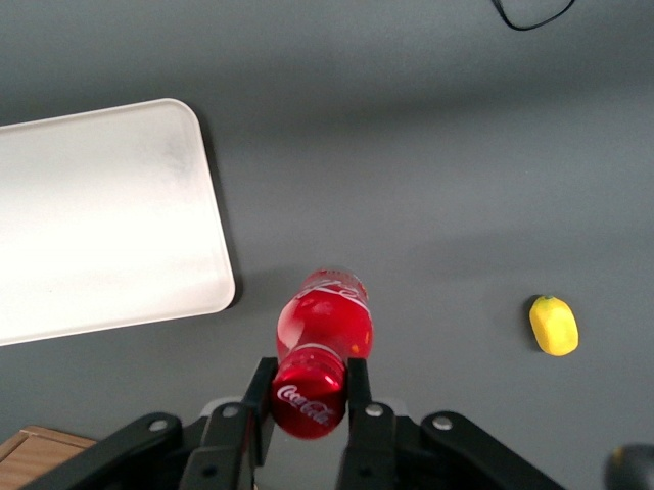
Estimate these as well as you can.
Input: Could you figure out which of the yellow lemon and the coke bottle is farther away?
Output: yellow lemon
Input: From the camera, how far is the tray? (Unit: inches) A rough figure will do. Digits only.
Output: 19
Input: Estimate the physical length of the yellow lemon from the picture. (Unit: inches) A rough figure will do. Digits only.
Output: 3
